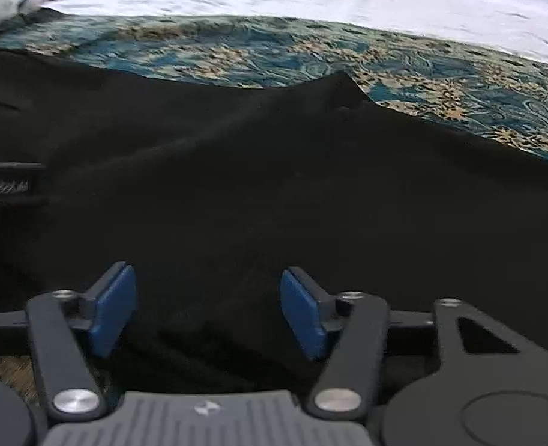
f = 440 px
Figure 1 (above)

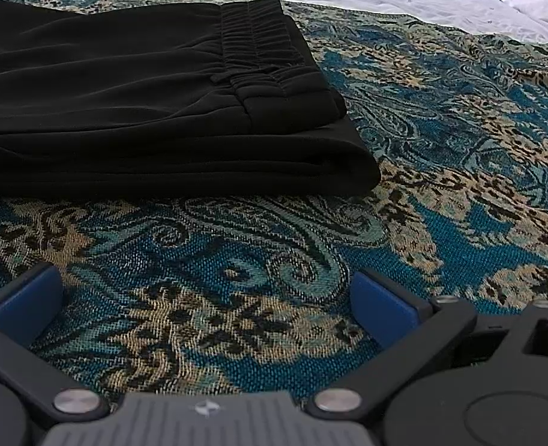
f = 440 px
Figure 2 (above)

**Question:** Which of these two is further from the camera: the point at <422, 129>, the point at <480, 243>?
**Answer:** The point at <422, 129>

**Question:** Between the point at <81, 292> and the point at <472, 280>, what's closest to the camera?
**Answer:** The point at <81, 292>

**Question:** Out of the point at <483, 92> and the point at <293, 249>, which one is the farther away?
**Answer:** The point at <483, 92>

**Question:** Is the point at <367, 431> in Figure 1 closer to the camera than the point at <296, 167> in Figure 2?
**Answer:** Yes

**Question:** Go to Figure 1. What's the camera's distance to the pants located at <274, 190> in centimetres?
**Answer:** Roughly 24.0 cm

